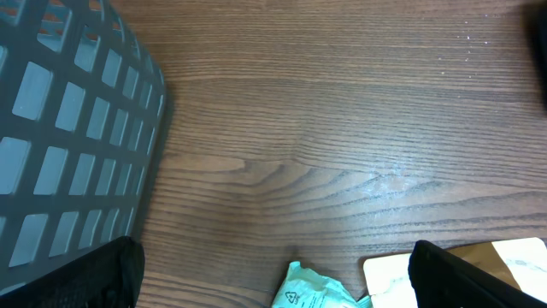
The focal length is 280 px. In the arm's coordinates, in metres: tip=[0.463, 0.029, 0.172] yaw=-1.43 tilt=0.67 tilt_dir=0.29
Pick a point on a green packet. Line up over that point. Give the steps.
Green packet: pixel (310, 290)
Where the gripper would land: (294, 226)
Offset right in the picture: about 0.014 m
Offset up in the picture: about -0.051 m
Picture right, in the arm's axes = (cos(yaw), sin(yaw)) = (cos(-1.43), sin(-1.43)) = (0.140, -0.990)
Picture up, in the arm's axes = (-sin(yaw), cos(yaw)) = (0.990, 0.140)
Move = offset right * picture right + offset up * picture up = 0.014 * (0.140, -0.990) + (-0.051) * (0.990, 0.140) = (-0.049, -0.021) m
New position = tip + move = (0.463, 0.029) + (-0.049, -0.021) = (0.414, 0.008) m
Distance to move = sqrt((-0.049)^2 + (-0.021)^2) = 0.053 m
Lined up before the move (within 0.02 m)? 0.053 >= 0.02, so no
